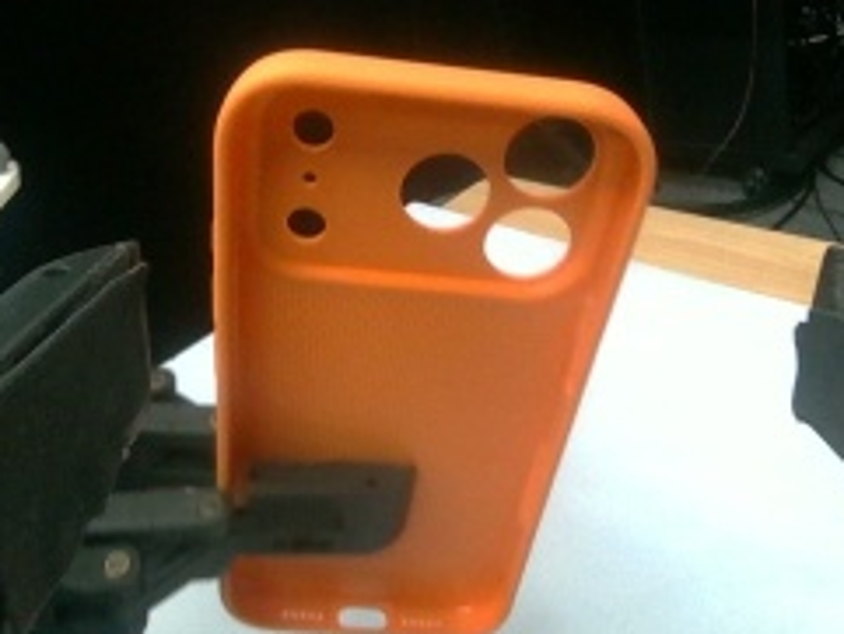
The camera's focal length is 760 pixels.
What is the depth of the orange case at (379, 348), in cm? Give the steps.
True size ≈ 7.6 cm
Endpoints: (219, 331), (587, 372)
Apparent size = sqrt((587 - 219)^2 + (372 - 331)^2) = 370 px
Depth = focal length * true size / apparent size = 760 * 7.6 / 370 = 15.6 cm
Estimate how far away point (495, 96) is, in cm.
12.7
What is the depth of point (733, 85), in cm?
149.1
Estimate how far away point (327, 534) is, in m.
0.17
